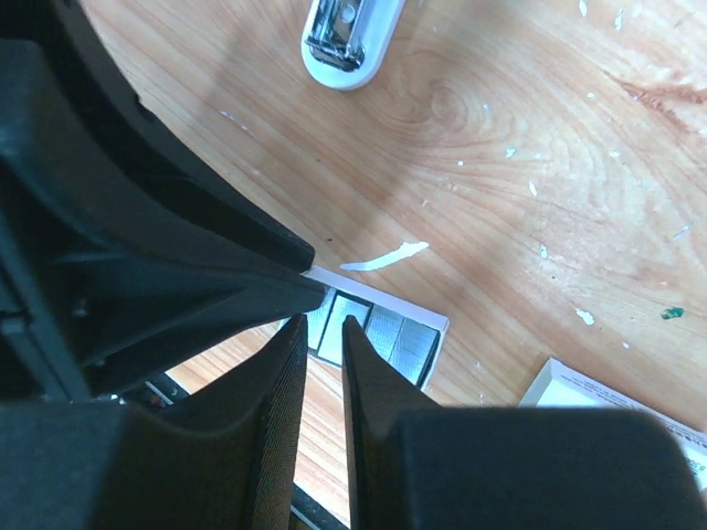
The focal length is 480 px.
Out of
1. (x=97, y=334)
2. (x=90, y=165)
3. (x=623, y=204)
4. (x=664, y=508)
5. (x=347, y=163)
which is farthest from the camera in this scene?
(x=347, y=163)

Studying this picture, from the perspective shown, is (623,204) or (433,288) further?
(433,288)

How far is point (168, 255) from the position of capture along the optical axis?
0.102 m

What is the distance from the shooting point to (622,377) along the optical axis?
0.531 ft

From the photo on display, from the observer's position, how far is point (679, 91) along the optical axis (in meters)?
0.139

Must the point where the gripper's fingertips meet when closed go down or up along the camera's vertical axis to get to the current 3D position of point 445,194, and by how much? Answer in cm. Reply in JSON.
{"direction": "up", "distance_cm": 4.3}

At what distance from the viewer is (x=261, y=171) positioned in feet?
0.598

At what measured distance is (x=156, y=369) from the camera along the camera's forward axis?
5.61 inches

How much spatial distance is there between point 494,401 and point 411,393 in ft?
0.347

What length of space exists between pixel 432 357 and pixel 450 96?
0.289ft

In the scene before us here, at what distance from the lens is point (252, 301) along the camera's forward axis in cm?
14.6

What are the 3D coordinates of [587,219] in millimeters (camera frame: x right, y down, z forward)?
(75, -15, 154)

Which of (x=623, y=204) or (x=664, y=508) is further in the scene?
(x=623, y=204)

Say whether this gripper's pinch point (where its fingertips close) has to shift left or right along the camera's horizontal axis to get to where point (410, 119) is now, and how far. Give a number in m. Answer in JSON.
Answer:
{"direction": "right", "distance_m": 0.029}

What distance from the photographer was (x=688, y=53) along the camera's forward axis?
13.6 centimetres

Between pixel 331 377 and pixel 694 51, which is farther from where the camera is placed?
pixel 331 377

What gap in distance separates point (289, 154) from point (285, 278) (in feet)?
0.186

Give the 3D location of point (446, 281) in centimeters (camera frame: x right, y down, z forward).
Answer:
(3.3, 0.6, 17.1)

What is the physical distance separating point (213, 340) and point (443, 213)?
8.9 centimetres

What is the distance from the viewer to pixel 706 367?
154mm

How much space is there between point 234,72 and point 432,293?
110 millimetres

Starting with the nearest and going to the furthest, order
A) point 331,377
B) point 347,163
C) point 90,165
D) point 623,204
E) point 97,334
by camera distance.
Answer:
1. point 90,165
2. point 97,334
3. point 623,204
4. point 347,163
5. point 331,377

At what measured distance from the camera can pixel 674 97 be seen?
13.9cm

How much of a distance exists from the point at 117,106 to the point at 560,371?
0.498 feet

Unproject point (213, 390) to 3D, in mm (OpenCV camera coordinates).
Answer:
(-25, 23, 85)

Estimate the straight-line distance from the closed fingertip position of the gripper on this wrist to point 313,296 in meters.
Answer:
0.014

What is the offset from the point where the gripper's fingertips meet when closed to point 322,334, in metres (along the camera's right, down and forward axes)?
(-0.002, 0.007, 0.028)
